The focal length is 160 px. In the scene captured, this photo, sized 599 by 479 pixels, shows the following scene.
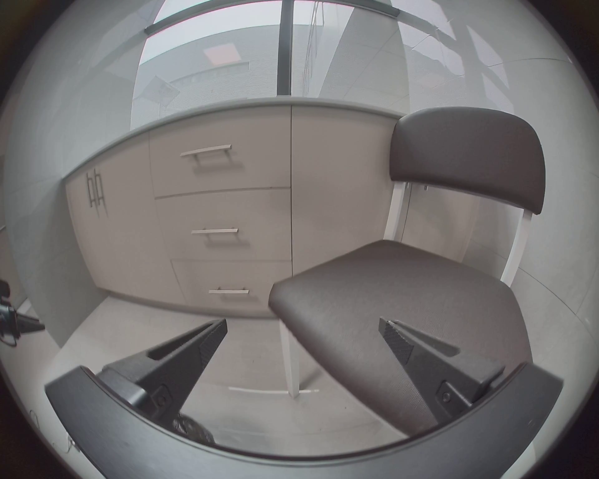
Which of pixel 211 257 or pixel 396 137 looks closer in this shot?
pixel 396 137

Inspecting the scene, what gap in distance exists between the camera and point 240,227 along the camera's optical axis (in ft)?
1.51

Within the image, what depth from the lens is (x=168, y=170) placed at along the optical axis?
1.232 feet

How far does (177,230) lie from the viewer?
1.481 ft

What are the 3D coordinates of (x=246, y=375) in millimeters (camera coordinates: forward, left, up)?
(435, 183, -462)

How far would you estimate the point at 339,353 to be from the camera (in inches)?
5.04

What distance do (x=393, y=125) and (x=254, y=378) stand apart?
0.90 metres

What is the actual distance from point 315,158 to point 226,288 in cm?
52.4

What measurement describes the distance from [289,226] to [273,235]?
0.185 ft

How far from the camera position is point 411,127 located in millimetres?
299

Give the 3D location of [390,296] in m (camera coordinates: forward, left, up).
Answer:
(0.188, -0.119, -0.073)

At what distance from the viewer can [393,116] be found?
1.131ft

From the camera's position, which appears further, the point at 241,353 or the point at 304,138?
the point at 241,353

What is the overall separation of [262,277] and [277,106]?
1.675ft

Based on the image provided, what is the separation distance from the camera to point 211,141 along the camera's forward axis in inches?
14.10

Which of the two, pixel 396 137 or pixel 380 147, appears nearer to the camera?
pixel 396 137

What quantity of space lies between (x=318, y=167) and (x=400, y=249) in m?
0.29

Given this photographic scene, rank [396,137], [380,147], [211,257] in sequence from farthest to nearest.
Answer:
[211,257]
[380,147]
[396,137]

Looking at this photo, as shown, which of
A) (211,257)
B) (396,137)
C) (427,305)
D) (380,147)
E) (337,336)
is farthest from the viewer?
(211,257)

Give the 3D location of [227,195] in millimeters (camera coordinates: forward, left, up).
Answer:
(422, 204, 126)

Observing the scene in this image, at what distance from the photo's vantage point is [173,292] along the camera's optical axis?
1.801ft

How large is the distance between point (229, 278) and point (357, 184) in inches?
20.16

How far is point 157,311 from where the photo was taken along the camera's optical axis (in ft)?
2.07
